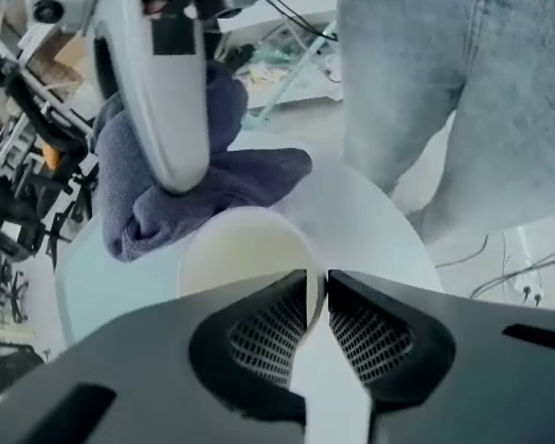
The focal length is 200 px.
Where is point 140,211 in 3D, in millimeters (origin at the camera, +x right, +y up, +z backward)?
(-60, 2, -84)

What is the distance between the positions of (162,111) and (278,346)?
0.110 metres

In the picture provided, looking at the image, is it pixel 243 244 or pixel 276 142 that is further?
pixel 276 142

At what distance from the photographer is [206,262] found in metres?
0.138

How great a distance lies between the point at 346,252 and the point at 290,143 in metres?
0.131

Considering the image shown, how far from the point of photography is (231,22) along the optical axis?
531mm

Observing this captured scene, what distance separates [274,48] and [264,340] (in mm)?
1279

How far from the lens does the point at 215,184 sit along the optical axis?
0.107 metres

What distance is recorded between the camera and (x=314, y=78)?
838 mm

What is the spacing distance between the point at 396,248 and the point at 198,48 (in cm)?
19.5

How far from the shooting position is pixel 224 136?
0.109 m

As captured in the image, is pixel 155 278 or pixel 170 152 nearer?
pixel 170 152

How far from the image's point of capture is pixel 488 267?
54.5 cm

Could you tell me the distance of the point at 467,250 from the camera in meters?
0.583

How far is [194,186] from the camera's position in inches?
3.75

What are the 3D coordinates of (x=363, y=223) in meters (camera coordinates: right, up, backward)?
(0.077, -0.003, -0.174)

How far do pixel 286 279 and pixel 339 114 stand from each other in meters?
0.992

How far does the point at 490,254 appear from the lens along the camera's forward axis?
548 mm

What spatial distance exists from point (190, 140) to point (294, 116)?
0.995 meters

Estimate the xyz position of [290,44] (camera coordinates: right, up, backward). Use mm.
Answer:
(30, 967, -842)

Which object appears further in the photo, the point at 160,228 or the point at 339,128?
the point at 339,128

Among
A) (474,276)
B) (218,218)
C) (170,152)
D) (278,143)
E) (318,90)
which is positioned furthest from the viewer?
(318,90)

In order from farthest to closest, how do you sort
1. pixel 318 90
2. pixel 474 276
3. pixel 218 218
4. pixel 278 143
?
pixel 318 90, pixel 474 276, pixel 278 143, pixel 218 218
